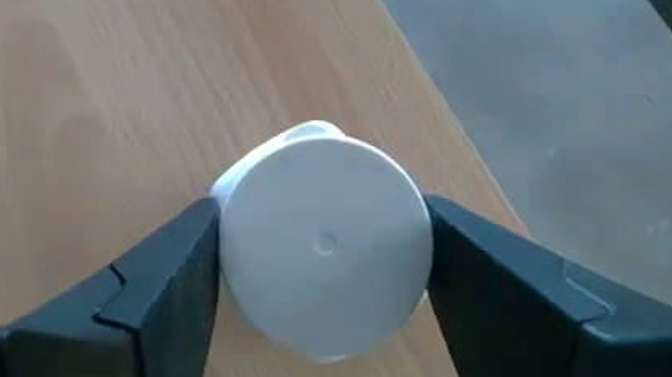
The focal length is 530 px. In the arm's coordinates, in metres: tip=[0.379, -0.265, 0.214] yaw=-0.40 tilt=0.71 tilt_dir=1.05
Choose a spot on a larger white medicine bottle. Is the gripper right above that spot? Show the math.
Larger white medicine bottle: pixel (319, 238)
Where the gripper would land: (326, 218)
Error right in the image ≈ -0.004 m
Error up in the image ≈ -0.006 m
Image right, in the arm's axes = (cos(yaw), sin(yaw)) = (cos(-0.40), sin(-0.40)) = (0.921, -0.389)
Image up, in the arm's axes = (-sin(yaw), cos(yaw)) = (0.389, 0.921)
Move = error right × image right + error up × image up = -0.004 × (0.921, -0.389) + (-0.006) × (0.389, 0.921) = (-0.006, -0.004) m
Target = tip + move = (0.379, -0.265) + (-0.006, -0.004) = (0.373, -0.269) m
Distance to move = √((-0.006)² + (-0.004)²) = 0.007 m
Lined up (within 0.02 m)? 0.007 < 0.02, so yes
